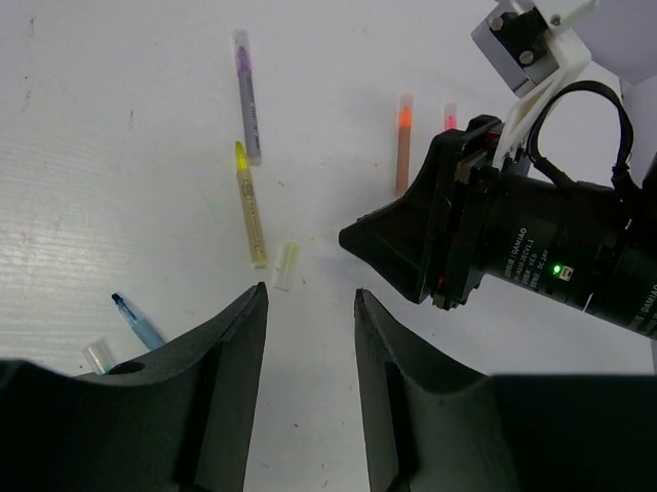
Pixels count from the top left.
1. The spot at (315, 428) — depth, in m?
About 0.331 meters.
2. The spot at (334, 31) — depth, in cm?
About 40.9 centimeters.
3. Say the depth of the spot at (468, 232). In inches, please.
The camera is 7.8 inches from the spot at (468, 232).
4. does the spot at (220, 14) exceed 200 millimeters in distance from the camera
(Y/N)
Y
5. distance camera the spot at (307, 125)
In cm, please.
Estimated at 37.5 centimeters.
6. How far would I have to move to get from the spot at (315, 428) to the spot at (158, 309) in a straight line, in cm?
They're about 16.0 centimeters apart.
